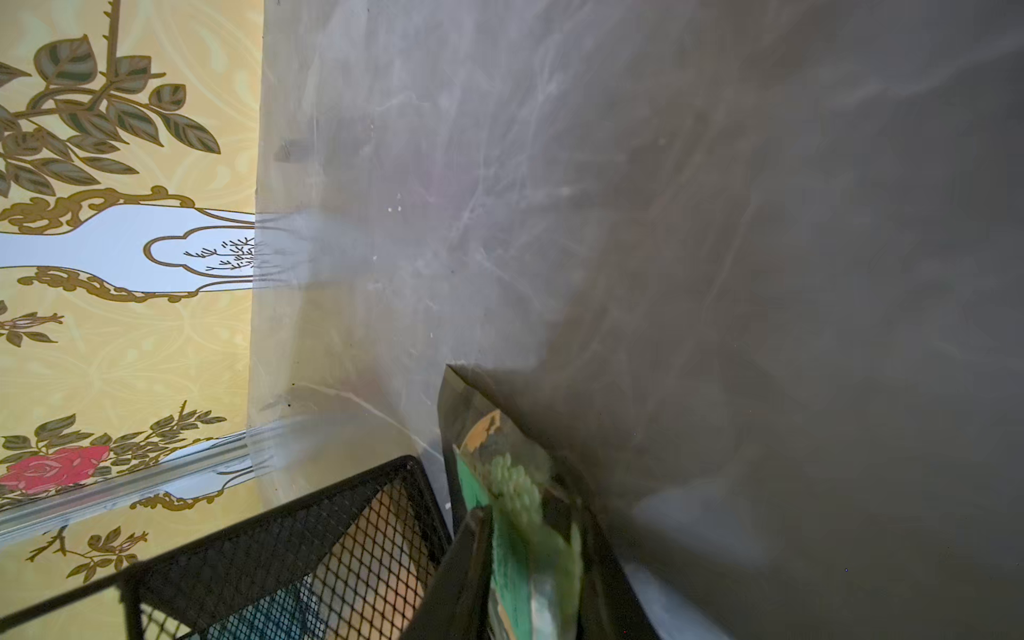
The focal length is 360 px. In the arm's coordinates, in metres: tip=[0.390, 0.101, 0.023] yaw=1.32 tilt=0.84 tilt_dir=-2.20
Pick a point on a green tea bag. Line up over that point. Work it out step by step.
Green tea bag: pixel (516, 488)
Going straight down, the gripper lands at: (525, 527)
Gap right in the picture ≈ 0.000 m
Gap up in the picture ≈ 0.012 m
Picture right, in the arm's axes = (cos(yaw), sin(yaw)) = (cos(1.32), sin(1.32)) = (0.248, 0.969)
Picture up, in the arm's axes = (-sin(yaw), cos(yaw)) = (-0.969, 0.248)
Move = gap right · picture right + gap up · picture up = 0.000 · (0.248, 0.969) + 0.012 · (-0.969, 0.248) = (-0.012, 0.003) m
Goal = tip + move = (0.390, 0.101) + (-0.012, 0.003) = (0.378, 0.104) m
Distance to move = √((-0.012)² + 0.003²) = 0.012 m
Lined up before moving (within 0.02 m)? 0.012 < 0.02, so yes
